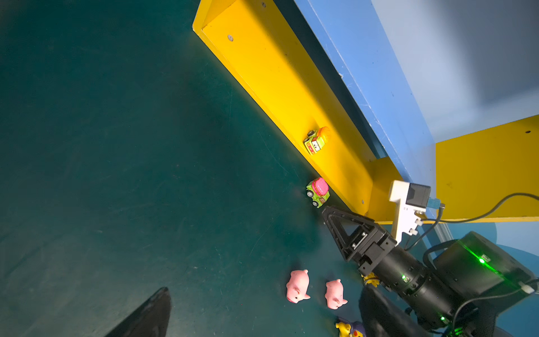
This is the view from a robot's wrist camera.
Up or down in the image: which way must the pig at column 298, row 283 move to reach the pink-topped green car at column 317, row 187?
up
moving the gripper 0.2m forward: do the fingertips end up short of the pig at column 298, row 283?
no
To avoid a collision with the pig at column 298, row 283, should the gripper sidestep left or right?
left
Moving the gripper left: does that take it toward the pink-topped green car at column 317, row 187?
no
